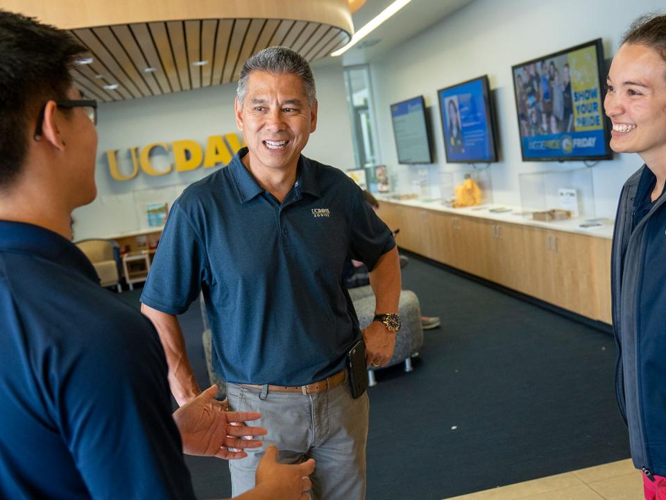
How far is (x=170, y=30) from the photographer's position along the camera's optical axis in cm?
533

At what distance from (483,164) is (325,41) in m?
3.01

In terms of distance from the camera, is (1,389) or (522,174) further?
(522,174)

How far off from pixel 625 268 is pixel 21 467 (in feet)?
4.78

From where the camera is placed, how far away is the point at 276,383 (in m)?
1.89

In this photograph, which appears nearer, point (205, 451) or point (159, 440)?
point (159, 440)

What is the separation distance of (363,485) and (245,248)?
2.76ft

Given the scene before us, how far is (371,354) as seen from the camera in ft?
7.10

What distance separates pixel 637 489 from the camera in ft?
9.86

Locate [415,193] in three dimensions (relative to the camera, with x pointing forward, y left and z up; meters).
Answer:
(11.33, -1.47, 1.00)

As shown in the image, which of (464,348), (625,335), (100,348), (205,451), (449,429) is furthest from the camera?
(464,348)

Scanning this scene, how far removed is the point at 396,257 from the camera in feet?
7.49

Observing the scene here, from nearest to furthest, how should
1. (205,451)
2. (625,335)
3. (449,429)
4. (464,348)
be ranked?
1. (205,451)
2. (625,335)
3. (449,429)
4. (464,348)

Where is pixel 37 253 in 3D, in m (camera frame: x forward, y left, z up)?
(0.87, 0.40, -0.01)

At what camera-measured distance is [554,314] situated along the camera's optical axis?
615cm

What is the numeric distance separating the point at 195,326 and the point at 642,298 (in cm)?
670

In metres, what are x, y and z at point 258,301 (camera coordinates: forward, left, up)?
(1.86, 0.22, -0.15)

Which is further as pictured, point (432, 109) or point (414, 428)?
point (432, 109)

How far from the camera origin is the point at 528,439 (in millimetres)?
3739

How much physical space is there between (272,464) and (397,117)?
1080cm

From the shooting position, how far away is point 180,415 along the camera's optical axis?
1260 millimetres

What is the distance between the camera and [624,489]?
3.02 metres

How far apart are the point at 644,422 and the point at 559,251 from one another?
445 cm
